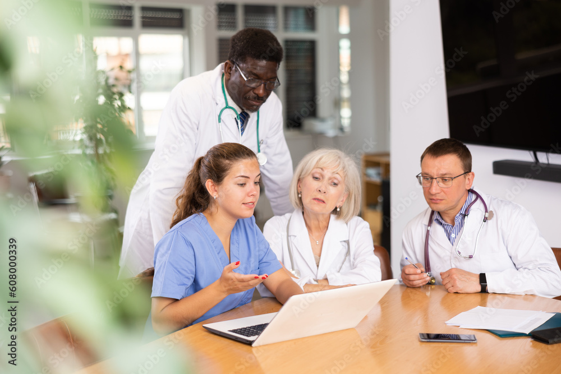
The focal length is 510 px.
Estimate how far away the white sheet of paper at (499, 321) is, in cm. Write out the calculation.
Opposite edges: (445, 322), (553, 314)
True span ≈ 33.9 cm
Span in the image = sqrt((553 - 445)^2 + (322 - 314)^2) = 108 px
Distance = focal length * true span / span in the image = 510 * 33.9 / 108 = 160.1 cm
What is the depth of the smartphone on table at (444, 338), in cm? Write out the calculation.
Opposite edges: (419, 337), (476, 338)
True span ≈ 16.3 cm
Span in the image = sqrt((476 - 419)^2 + (338 - 337)^2) = 57 px
Distance = focal length * true span / span in the image = 510 * 16.3 / 57 = 145.8 cm
